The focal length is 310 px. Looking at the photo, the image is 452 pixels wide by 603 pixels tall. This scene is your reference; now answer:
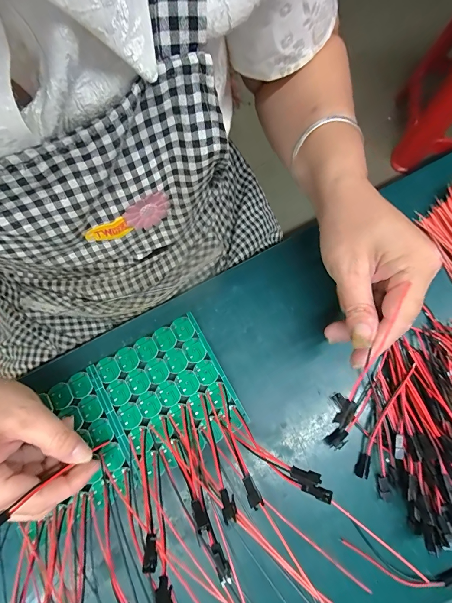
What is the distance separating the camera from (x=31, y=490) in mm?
196

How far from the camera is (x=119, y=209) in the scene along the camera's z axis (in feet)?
0.792

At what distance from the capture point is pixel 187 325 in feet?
0.919

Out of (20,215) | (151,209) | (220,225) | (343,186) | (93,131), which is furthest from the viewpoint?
(220,225)

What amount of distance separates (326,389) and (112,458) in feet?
0.625

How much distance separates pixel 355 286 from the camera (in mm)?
208

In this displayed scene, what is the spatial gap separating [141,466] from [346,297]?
207 millimetres

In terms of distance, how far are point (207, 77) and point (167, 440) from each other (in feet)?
0.851

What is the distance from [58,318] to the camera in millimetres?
401

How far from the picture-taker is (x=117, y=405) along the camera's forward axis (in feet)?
0.861

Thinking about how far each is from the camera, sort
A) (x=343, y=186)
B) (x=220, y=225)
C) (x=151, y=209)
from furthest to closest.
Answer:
(x=220, y=225), (x=151, y=209), (x=343, y=186)

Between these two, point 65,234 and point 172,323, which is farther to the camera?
point 172,323

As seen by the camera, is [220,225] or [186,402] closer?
[186,402]

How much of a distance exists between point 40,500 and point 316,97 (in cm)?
38.2

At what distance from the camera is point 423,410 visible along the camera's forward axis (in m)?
0.248

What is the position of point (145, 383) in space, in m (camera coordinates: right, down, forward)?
(-0.070, 0.072, 0.268)

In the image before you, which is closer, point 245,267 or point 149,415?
point 149,415

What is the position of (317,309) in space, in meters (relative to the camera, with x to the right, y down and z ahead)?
(0.088, 0.008, 0.294)

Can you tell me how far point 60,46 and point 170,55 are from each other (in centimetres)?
5.7

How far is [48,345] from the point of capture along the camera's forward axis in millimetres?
407

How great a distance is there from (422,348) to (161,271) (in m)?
0.275

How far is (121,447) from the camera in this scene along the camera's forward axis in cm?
25.4

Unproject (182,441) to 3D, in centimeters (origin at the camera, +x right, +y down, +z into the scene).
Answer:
(-3.6, 11.6, 25.1)
